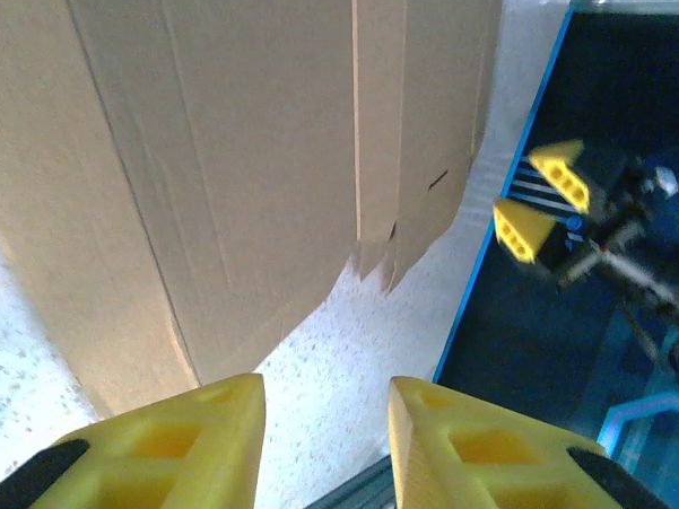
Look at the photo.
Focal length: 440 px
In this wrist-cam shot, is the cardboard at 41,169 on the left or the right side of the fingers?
Compared with the jaws, the cardboard at 41,169 is off to the left.
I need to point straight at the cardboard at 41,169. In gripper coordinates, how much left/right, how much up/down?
The alignment correction needed for the cardboard at 41,169 in the end effector's frame is 9.0 centimetres to the left and 3.0 centimetres up.
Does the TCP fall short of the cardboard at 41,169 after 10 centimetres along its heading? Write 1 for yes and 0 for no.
0
